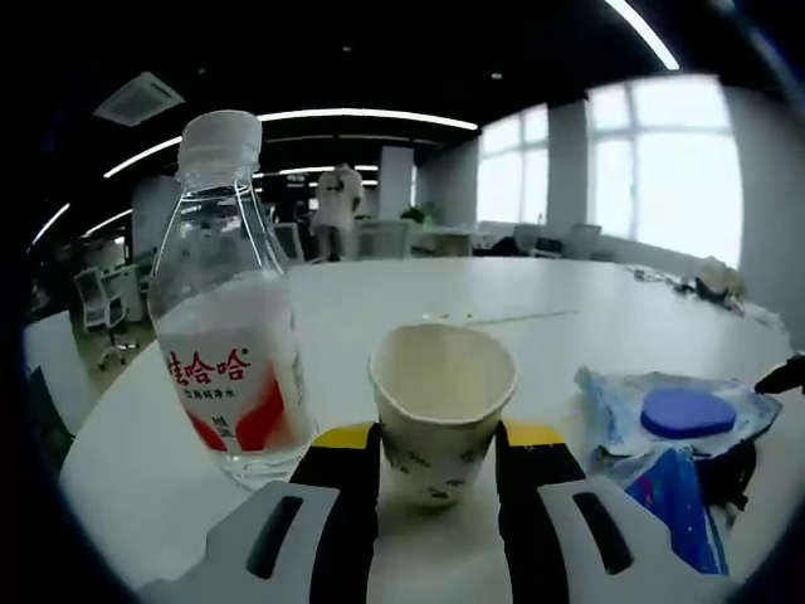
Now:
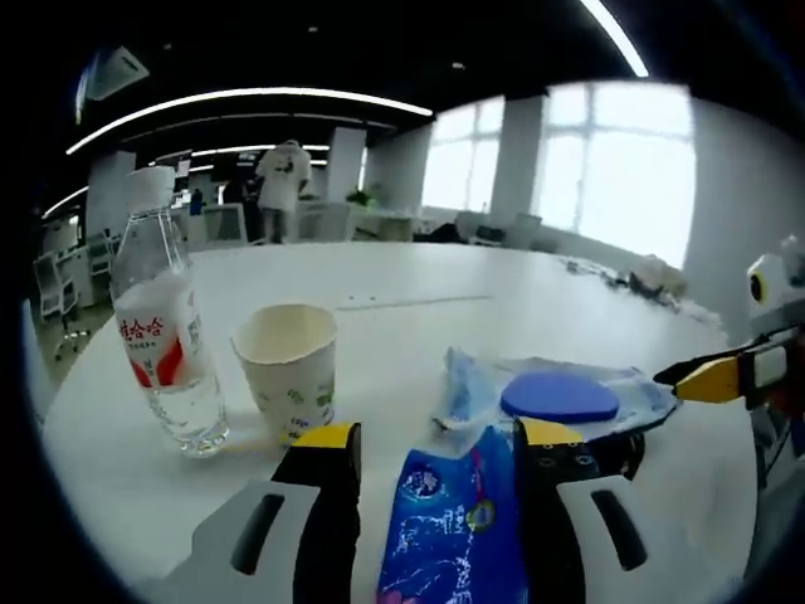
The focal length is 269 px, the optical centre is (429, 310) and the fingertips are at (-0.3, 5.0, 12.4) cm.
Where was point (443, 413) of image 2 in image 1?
[602, 438]
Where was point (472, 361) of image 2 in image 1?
[603, 380]
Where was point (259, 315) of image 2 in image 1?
[391, 339]
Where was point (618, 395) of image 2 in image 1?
[734, 406]
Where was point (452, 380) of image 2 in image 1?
[598, 401]
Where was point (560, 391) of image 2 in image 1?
[687, 406]
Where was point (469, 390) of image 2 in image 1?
[612, 411]
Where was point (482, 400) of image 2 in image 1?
[625, 420]
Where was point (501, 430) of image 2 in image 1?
[681, 452]
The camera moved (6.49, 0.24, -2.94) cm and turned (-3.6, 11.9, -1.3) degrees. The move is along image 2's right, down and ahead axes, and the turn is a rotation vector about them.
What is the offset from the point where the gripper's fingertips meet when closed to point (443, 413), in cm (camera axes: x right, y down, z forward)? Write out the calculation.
Same point in image 1: (602, 438)
Lens distortion: too large to triangulate
Estimated depth ≈ 18.1 cm
Right of the camera ≈ 0.9 cm
Down from the camera ≈ 7.3 cm
From the fingertips = (right, down, depth) - fingertips = (0.9, 7.3, 18.1) - (-0.3, 5.0, 12.4) = (1.2, 2.3, 5.7) cm
If I closed now, would that point be between the fingertips? no
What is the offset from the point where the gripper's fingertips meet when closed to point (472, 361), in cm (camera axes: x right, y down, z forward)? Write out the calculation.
Same point in image 1: (603, 380)
Lens distortion: too large to triangulate
Estimated depth ≈ 25.6 cm
Right of the camera = (x - centre x) × depth / focal length = (472 - 429) × 25.6 / 269 = 4.1 cm
Down from the camera = (y - centre y) × depth / focal length = (361 - 310) × 25.6 / 269 = 4.9 cm
From the fingertips = (right, down, depth) - fingertips = (4.1, 4.9, 25.6) - (-0.3, 5.0, 12.4) = (4.4, -0.1, 13.2) cm
If I closed now, would that point be between the fingertips? no
